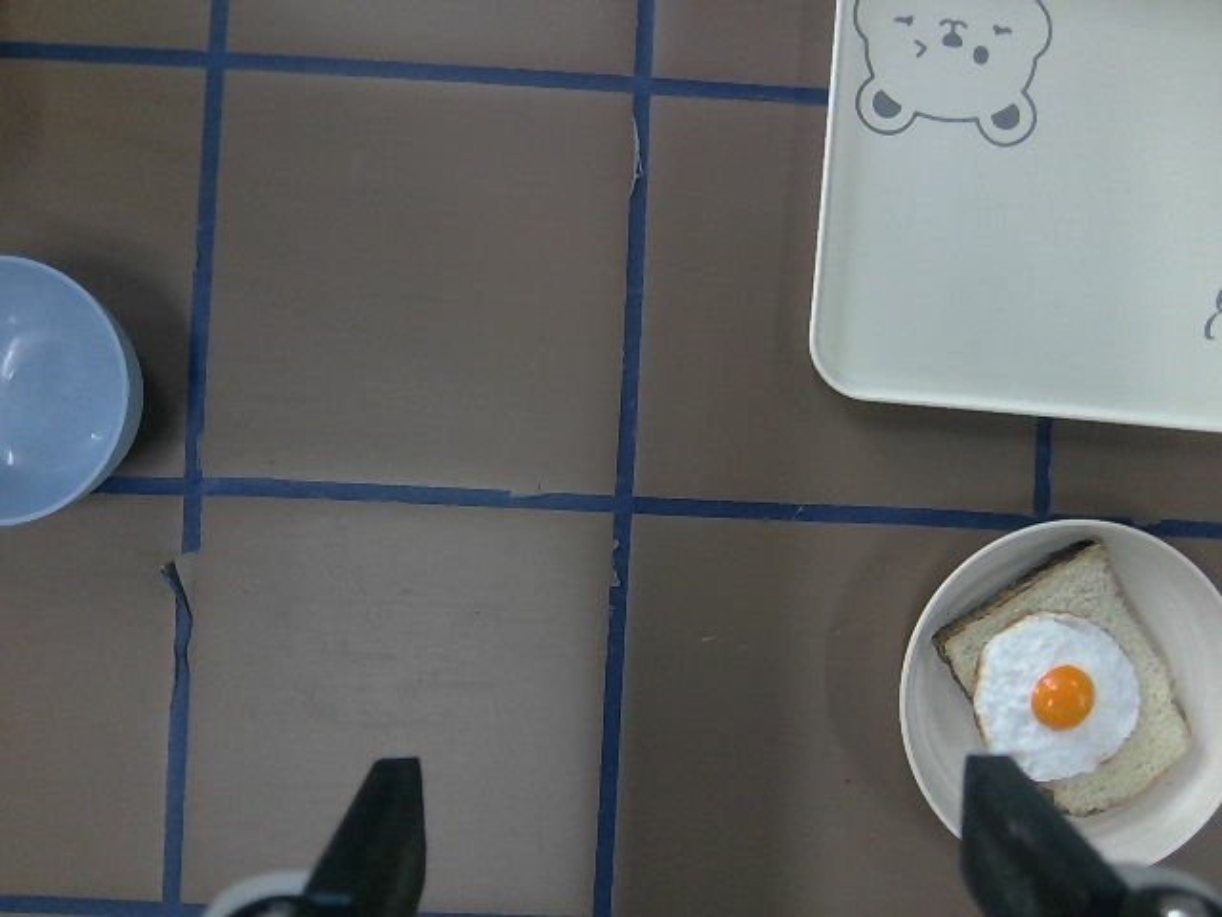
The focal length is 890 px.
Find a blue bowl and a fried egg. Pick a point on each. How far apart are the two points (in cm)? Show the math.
Blue bowl: at (69, 371), depth ≈ 48.1 cm
Fried egg: at (1058, 692), depth ≈ 47.3 cm
Difference across the image ≈ 56.2 cm
Depth difference = 48.1 - 47.3 = 0.8 cm
Total distance = sqrt(difference across the image^2 + depth difference^2) = sqrt(56.2^2 + 0.8^2) = 56.2 cm
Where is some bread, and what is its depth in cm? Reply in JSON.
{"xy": [1075, 581], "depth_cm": 48.7}
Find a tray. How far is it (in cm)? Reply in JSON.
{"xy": [1020, 258], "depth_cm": 50.7}
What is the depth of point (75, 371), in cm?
48.1
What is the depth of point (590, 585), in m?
0.50
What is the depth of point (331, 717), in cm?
49.3
